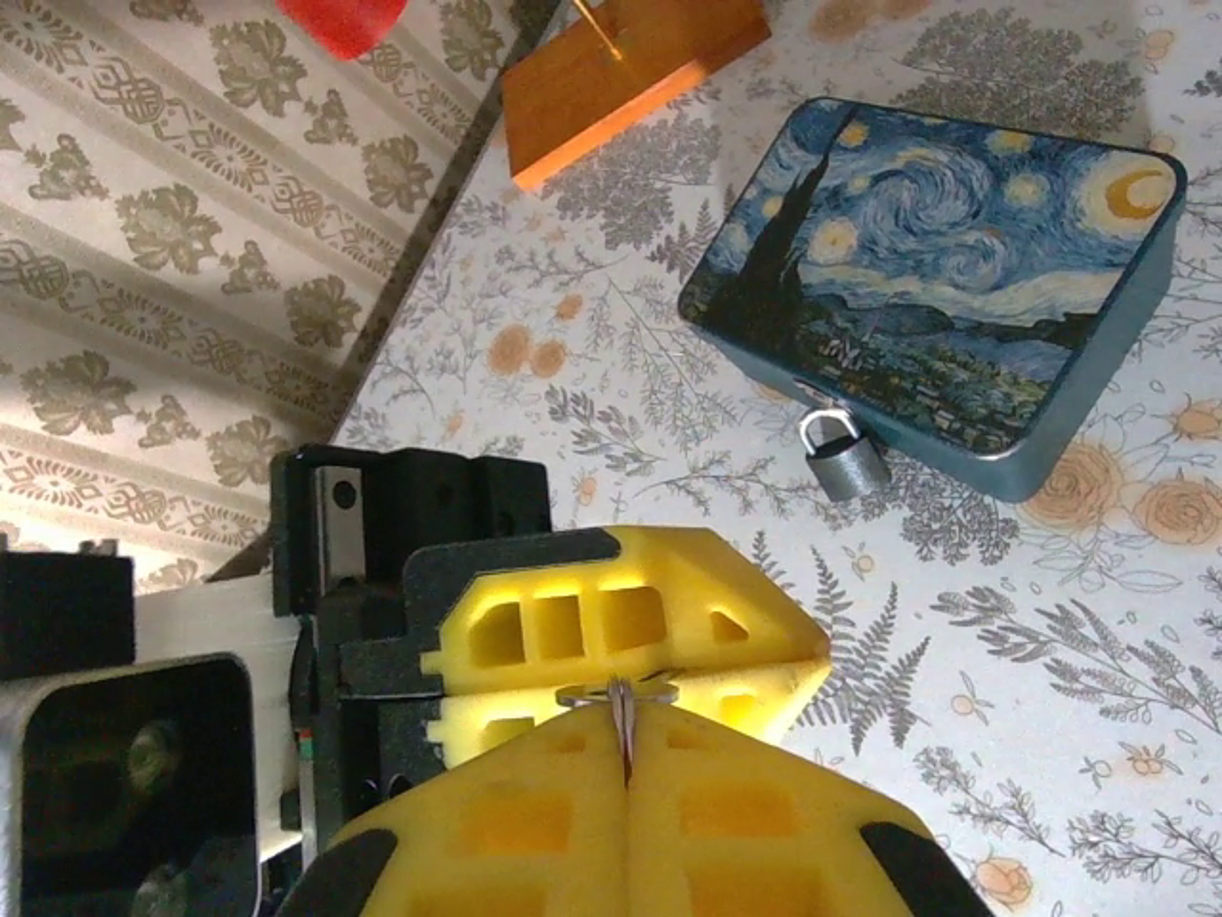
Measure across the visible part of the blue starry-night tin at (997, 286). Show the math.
Physical size ≈ 18.2 cm
Endpoints: (758, 166), (1127, 351)
Size in the image = √((1127 − 758)² + (351 − 166)²) = 413 px
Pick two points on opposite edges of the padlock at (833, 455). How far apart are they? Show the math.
Physical size ≈ 2.8 cm
Endpoints: (812, 469), (865, 437)
Size in the image = √((865 − 812)² + (469 − 437)²) = 62 px
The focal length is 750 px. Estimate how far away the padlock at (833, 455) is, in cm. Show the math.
Distance = focal length × physical size ÷ size in the image = 750 × 2.8 ÷ 62 = 33.9 cm
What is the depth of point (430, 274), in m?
0.623
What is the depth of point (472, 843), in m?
0.067
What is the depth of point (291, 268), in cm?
63.5
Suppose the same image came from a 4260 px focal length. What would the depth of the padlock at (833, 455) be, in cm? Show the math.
Distance = focal length × physical size ÷ size in the image = 4260 × 2.8 ÷ 62 = 192.4 cm
